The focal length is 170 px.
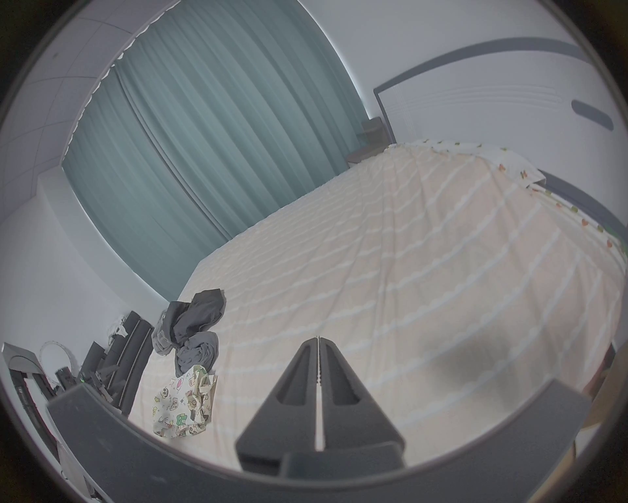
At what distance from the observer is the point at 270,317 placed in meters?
0.462

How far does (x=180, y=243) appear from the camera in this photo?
164.2 cm

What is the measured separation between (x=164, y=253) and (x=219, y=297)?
5.804 feet

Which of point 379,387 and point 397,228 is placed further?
point 397,228

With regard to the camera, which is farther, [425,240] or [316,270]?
[316,270]

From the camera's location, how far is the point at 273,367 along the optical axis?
0.333 meters

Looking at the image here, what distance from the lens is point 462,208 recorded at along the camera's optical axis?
326mm

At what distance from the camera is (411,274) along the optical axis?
33.5cm

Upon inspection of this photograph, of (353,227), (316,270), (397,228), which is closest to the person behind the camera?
(397,228)

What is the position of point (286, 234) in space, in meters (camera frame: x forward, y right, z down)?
(0.845, -0.136, -0.087)

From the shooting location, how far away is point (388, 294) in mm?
328

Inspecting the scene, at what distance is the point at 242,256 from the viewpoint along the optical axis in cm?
93.9

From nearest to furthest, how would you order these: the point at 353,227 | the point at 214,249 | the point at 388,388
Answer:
the point at 388,388 < the point at 353,227 < the point at 214,249

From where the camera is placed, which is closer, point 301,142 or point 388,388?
point 388,388

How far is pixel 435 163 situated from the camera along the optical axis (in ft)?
1.427

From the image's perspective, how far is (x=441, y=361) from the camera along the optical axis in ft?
0.649

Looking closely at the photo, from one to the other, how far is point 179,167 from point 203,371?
65.93 inches

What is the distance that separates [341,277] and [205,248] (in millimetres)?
1815

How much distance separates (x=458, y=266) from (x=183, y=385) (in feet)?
2.537

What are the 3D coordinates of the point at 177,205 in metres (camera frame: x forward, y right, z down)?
(1.402, -1.392, -0.471)

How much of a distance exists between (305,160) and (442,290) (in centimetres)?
145.2

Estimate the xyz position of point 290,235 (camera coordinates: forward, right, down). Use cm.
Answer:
(81.0, -11.3, -7.8)

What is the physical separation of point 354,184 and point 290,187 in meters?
0.800
